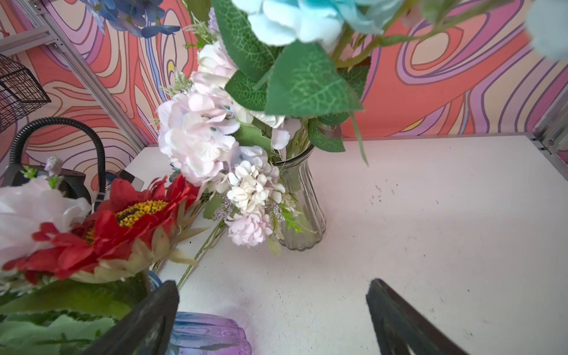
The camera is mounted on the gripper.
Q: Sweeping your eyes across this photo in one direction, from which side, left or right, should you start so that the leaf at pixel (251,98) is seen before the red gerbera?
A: right
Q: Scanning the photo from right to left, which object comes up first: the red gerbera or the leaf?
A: the leaf
